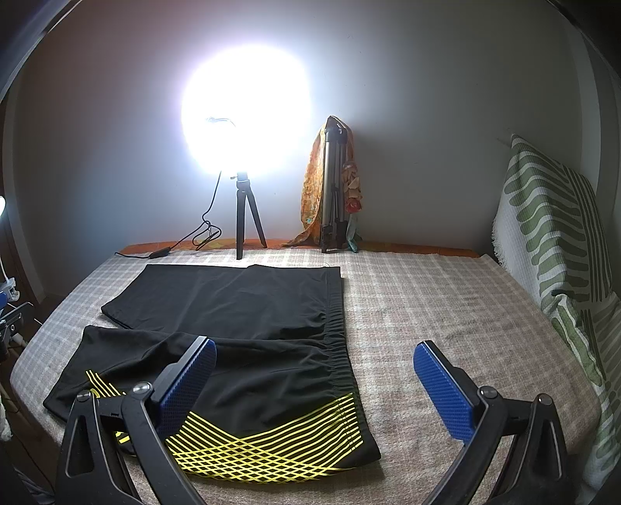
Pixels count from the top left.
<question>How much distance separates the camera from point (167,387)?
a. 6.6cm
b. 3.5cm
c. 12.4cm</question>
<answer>a</answer>
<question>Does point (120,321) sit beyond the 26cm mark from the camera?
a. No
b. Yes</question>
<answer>b</answer>
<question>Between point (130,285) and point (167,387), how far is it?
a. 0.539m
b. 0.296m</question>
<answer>a</answer>
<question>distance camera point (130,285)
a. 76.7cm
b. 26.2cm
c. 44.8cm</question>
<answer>c</answer>
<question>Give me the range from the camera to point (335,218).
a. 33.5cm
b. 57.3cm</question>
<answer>b</answer>
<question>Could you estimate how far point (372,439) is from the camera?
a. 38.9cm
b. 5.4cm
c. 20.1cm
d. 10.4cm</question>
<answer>c</answer>
